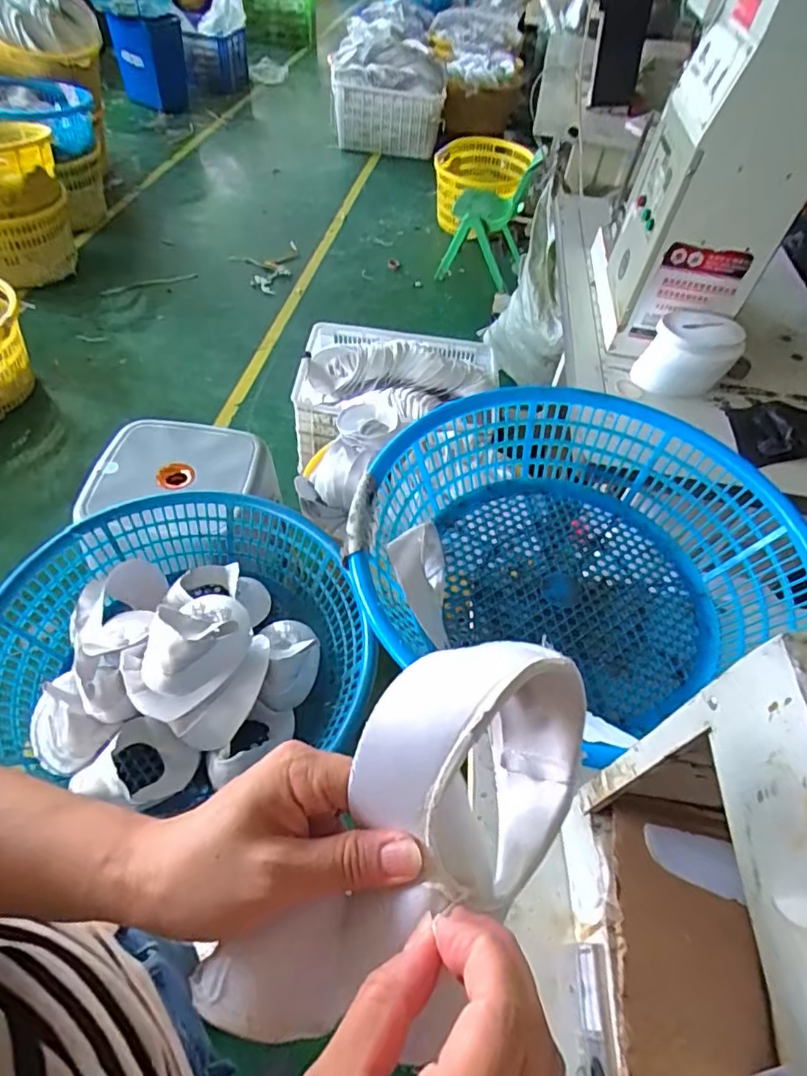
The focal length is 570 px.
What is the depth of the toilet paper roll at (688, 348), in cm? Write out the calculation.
Edge pixels: (640, 354), (742, 354)
Real size ~ 16.9 cm
Apparent size = 742 - 640 = 102 px
Distance = focal length * real size / apparent size = 570 * 16.9 / 102 = 94.4 cm
